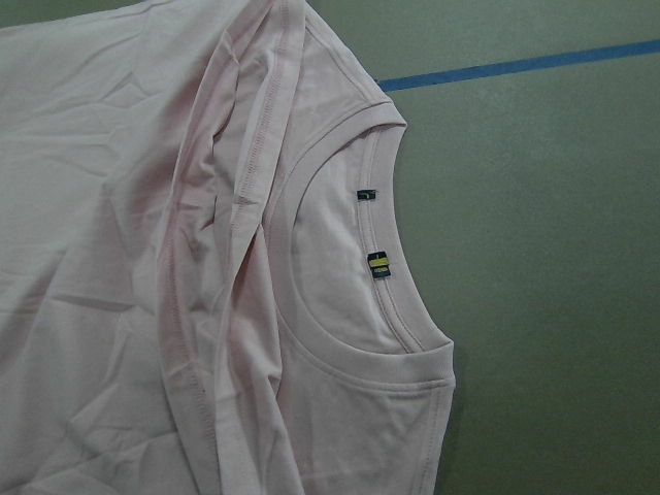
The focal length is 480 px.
(1) distance from camera to the ribbed round collar near (x=402, y=309)?
Solution: 28.9 cm
(2) Please report the distance between the lens and the small yellow-and-dark tag near (x=378, y=265).
Solution: 30.0 cm
(3) Depth reading at pixel (x=624, y=411)?
Solution: 25.1 cm
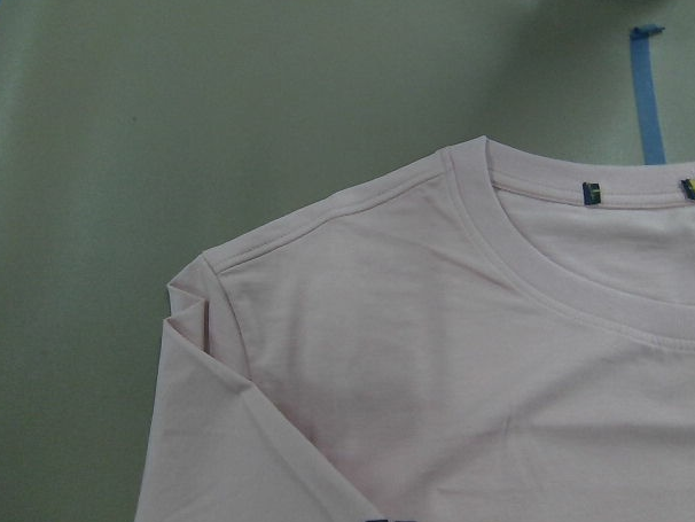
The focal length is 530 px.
(4) distance from camera to pixel (x=361, y=461)?
Solution: 22.4 cm
(5) Please report the distance between the lens and pixel (x=662, y=125).
Solution: 27.1 cm
(6) Depth reading at pixel (x=177, y=220)?
Solution: 27.7 cm
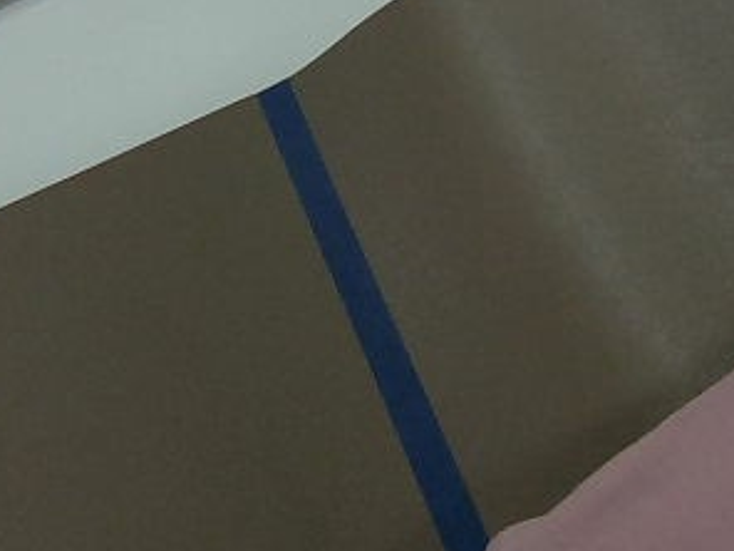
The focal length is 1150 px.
(7) distance from camera to pixel (x=303, y=390)?
Solution: 28.5 cm
(8) Please report the distance between the lens and pixel (x=504, y=11).
Solution: 31.8 cm
(9) Depth reading at pixel (x=450, y=167)?
Solution: 30.1 cm
